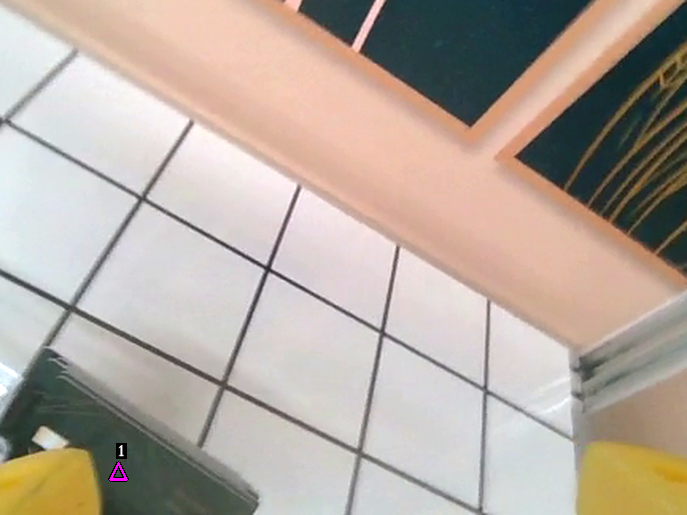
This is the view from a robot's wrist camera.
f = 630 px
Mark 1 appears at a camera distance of 223 mm.
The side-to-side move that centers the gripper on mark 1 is 75 mm to the left.
